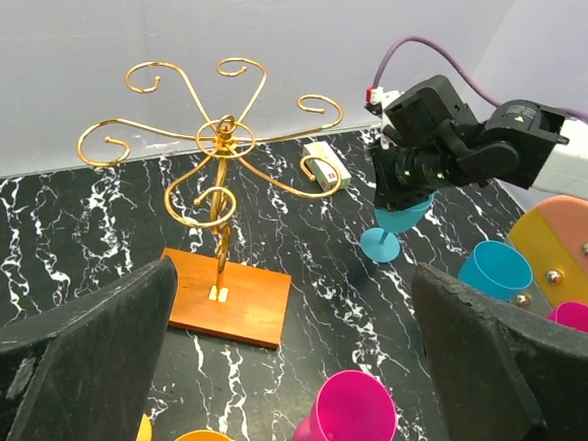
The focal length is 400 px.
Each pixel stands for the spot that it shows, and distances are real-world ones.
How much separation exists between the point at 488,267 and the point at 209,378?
0.44 m

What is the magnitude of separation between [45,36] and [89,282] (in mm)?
376

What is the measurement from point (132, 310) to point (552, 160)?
14.92 inches

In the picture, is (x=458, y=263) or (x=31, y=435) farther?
(x=458, y=263)

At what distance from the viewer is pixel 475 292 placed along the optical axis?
4.32 inches

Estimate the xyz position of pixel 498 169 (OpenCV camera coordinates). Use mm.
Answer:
(194, -49, 375)

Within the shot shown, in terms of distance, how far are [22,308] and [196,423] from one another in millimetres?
300

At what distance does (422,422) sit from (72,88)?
758mm

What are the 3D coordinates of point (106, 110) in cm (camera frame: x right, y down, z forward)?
(-33.9, -19.9, 71.3)

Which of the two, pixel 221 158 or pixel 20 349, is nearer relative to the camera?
pixel 20 349

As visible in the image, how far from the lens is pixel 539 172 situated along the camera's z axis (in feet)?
1.21

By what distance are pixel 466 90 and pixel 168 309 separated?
1093mm

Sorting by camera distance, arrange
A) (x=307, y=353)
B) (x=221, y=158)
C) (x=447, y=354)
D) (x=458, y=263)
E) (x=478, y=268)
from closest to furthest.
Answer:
(x=447, y=354) → (x=221, y=158) → (x=478, y=268) → (x=307, y=353) → (x=458, y=263)

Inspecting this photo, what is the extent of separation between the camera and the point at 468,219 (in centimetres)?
83.4

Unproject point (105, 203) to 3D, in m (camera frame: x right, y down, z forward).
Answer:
(-0.335, -0.030, 0.703)

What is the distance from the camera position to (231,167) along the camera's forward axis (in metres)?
0.81

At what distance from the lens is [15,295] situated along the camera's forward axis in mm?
575

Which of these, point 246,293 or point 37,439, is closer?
point 37,439

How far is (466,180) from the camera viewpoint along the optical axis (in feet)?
1.40

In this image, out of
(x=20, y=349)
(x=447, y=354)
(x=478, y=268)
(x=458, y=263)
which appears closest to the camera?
(x=20, y=349)

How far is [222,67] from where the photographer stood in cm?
73.8

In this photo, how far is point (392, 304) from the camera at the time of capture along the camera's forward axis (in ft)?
2.21

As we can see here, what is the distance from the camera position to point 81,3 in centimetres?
57.4
